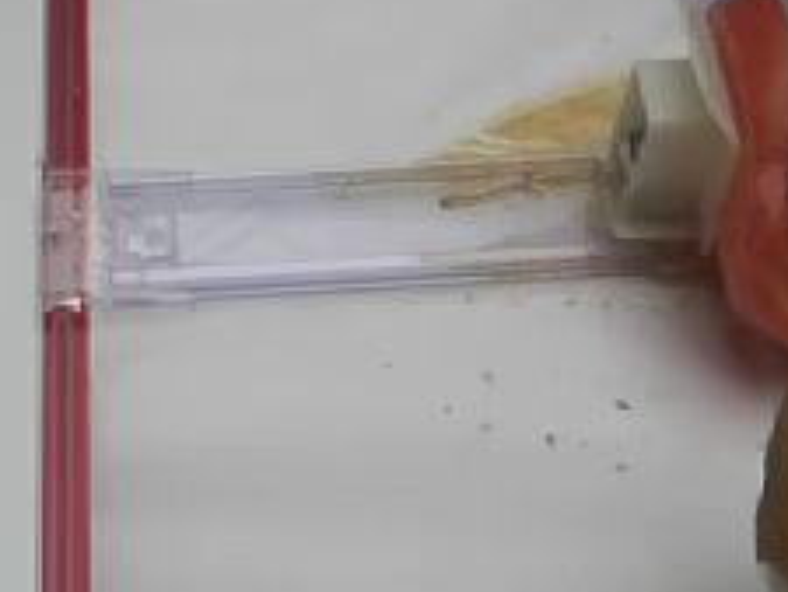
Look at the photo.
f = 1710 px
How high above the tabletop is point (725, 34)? approximately 4.7 cm
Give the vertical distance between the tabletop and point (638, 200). approximately 1.8 cm
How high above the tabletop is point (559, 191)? approximately 0.0 cm
